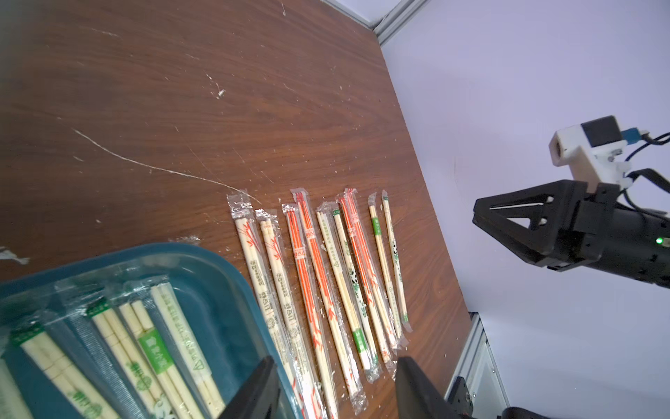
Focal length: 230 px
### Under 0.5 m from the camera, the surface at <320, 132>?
Yes.

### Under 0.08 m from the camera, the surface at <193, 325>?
No.

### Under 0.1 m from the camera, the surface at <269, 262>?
No.

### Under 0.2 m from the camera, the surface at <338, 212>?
No.

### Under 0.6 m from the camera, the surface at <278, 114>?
Yes.

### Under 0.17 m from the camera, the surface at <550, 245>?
No.

